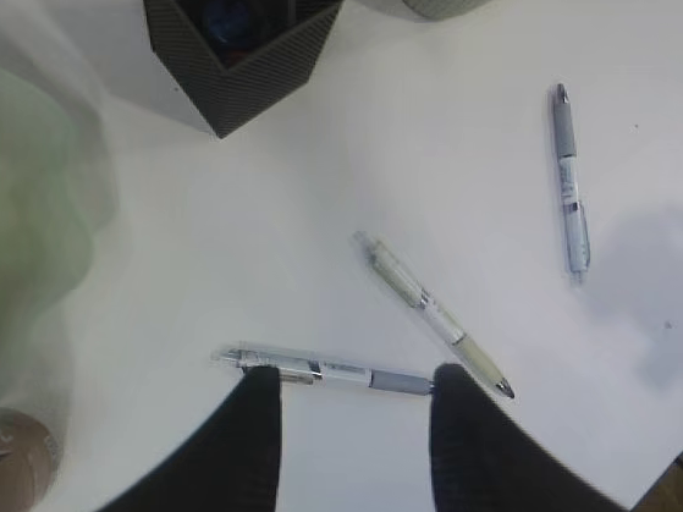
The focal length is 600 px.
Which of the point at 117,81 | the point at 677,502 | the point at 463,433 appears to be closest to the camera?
the point at 463,433

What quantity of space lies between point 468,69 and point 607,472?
297 mm

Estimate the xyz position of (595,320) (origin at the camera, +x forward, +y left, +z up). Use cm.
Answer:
(42.8, -18.0, -4.6)

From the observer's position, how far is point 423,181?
1.342 feet

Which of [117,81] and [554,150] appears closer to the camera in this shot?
[117,81]

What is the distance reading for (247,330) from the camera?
371 mm

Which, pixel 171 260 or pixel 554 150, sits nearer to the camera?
pixel 171 260

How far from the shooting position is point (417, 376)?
39.0 cm

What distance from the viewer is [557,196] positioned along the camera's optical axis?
0.432 m

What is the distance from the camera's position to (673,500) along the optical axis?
415 mm

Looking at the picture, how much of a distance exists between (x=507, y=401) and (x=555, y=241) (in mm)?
117

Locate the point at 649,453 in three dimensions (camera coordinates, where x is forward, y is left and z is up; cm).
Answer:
(42.6, -21.6, -13.9)

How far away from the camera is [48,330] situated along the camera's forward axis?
0.346 meters

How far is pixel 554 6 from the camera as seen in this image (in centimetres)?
44.9

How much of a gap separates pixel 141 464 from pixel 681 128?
1.475 ft

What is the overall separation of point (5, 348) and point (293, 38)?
232 mm

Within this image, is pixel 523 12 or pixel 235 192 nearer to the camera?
pixel 235 192

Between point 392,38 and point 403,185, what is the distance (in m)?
0.104

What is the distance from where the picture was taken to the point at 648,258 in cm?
44.4

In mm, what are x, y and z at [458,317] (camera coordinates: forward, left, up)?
(404, -79, -41)

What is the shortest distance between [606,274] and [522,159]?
103 millimetres

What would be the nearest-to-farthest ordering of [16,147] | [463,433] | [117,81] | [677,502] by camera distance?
[463,433] → [16,147] → [117,81] → [677,502]

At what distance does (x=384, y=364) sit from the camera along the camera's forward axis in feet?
1.274
